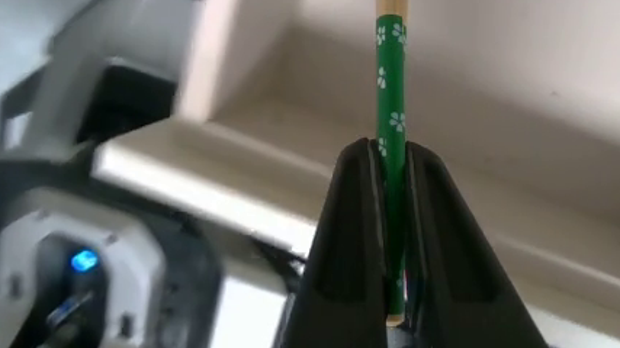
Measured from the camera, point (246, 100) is 34cm away.
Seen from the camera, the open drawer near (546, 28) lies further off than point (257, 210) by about 9cm.
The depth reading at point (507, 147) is 37cm.
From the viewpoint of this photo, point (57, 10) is 83cm away.
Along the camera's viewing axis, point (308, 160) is 28cm out.
